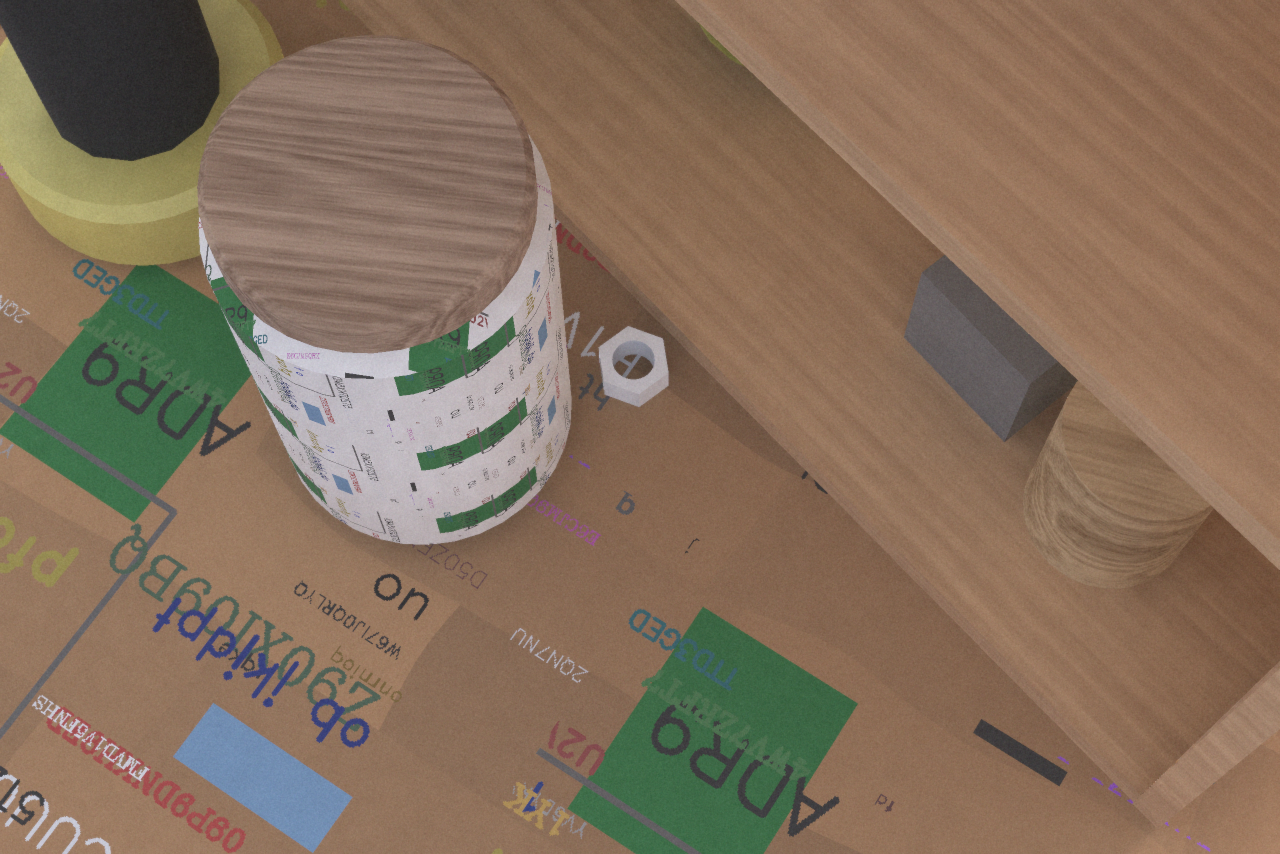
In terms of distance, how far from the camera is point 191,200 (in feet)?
1.95

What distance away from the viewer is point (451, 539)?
0.58 m

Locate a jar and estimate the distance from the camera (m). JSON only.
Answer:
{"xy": [392, 283], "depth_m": 0.458}

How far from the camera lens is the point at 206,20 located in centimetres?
61.5

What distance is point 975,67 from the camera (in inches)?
17.04

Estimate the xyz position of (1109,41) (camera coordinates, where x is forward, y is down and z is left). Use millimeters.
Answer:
(435, -82, -100)

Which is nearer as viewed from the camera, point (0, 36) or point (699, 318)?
point (699, 318)

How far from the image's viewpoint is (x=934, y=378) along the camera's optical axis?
59.8 centimetres

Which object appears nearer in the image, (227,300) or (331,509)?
(227,300)

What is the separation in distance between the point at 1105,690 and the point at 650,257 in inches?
7.22

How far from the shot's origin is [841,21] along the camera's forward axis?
437 mm

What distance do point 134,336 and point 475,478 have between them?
0.444ft

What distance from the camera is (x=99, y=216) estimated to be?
0.59m

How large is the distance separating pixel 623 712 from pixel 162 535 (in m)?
0.14

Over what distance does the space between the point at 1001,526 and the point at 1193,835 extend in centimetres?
9.9

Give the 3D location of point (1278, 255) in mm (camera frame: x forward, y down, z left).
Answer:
(416, -35, -130)

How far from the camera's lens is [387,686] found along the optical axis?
574 mm

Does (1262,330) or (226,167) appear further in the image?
(226,167)
